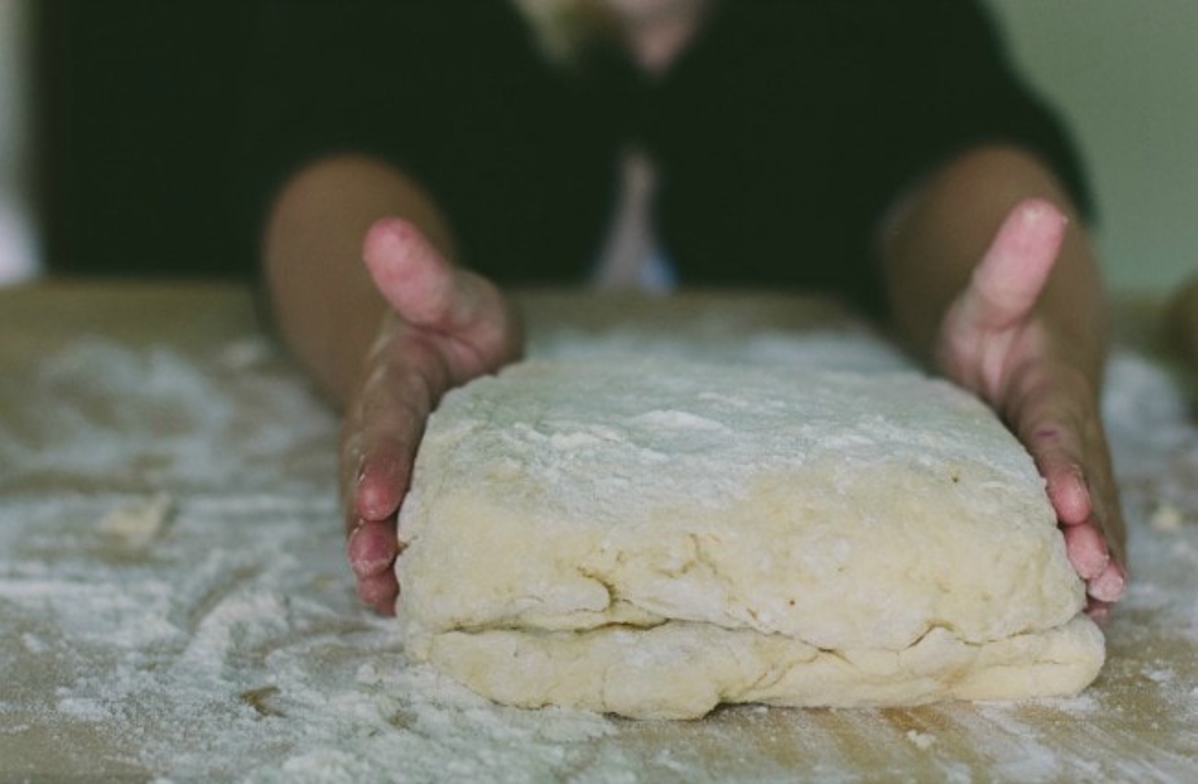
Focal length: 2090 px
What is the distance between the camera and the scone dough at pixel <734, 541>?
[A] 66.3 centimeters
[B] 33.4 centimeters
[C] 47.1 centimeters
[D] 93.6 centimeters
[A] 66.3 centimeters
